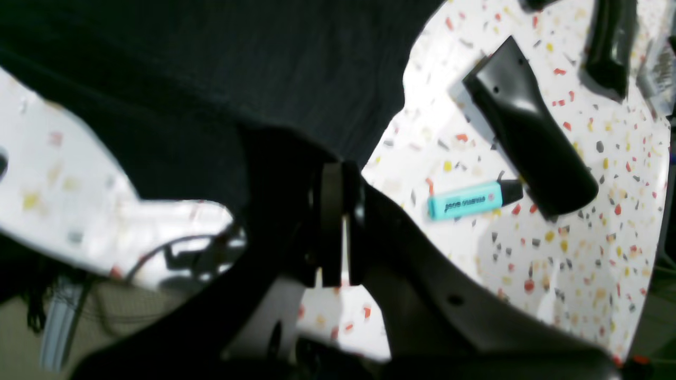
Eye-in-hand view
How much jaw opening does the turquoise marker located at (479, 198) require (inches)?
Just about 1 inch.
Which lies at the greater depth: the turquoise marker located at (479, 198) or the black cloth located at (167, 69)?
The turquoise marker is deeper.
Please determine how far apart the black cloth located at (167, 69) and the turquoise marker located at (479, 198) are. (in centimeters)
Approximately 27 centimeters.
